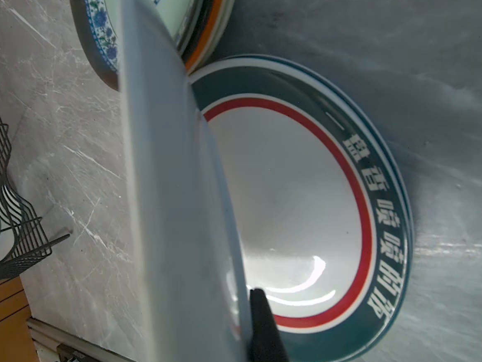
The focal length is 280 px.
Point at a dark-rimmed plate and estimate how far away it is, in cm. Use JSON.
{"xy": [302, 204], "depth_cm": 15.8}
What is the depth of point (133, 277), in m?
0.323
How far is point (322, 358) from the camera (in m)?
0.157
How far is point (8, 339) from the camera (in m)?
0.653
